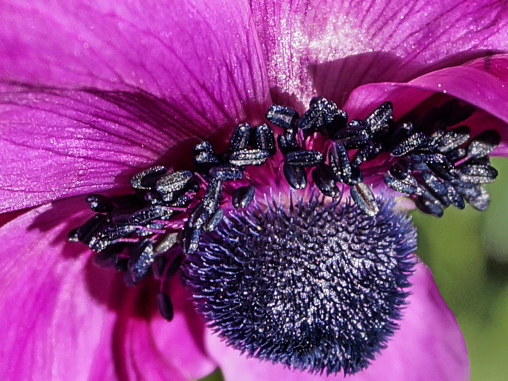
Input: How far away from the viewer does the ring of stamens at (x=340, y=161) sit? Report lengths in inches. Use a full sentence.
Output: The distance from the camera to the ring of stamens at (x=340, y=161) is 1.9 in.
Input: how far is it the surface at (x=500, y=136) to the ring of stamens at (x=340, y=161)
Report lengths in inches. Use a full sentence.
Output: Measured point to point, the surface at (x=500, y=136) and the ring of stamens at (x=340, y=161) are 0.3 in apart.
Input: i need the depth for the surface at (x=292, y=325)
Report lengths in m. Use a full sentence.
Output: In this image, the depth of the surface at (x=292, y=325) is roughly 0.051 m.
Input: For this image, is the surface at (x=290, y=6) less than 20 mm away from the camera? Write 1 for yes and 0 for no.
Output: 0
